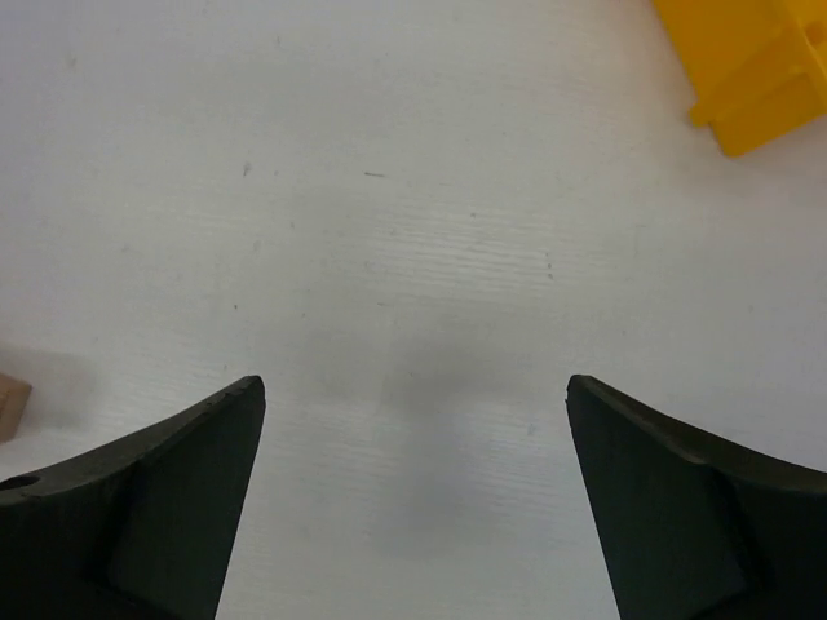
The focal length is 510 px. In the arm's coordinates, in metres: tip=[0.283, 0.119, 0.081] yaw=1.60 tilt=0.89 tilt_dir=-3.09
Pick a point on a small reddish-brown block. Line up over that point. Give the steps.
Small reddish-brown block: at (16, 390)
Going straight down, the gripper lands at: (425, 357)
Error right in the picture ≈ -0.194 m
Error up in the picture ≈ -0.015 m
Picture right, in the arm's axes = (cos(yaw), sin(yaw)) = (cos(1.60), sin(1.60)) = (-0.029, 1.000)
Picture up, in the arm's axes = (-sin(yaw), cos(yaw)) = (-1.000, -0.029)
Move = error right × picture right + error up × picture up = -0.194 × (-0.029, 1.000) + (-0.015) × (-1.000, -0.029) = (0.021, -0.194) m
Target = tip + move = (0.283, 0.119) + (0.021, -0.194) = (0.304, -0.075) m
Length of the move = √(0.021² + (-0.194)²) = 0.195 m
Lined up before moving (within 0.02 m)? 0.195 ≥ 0.02, so no
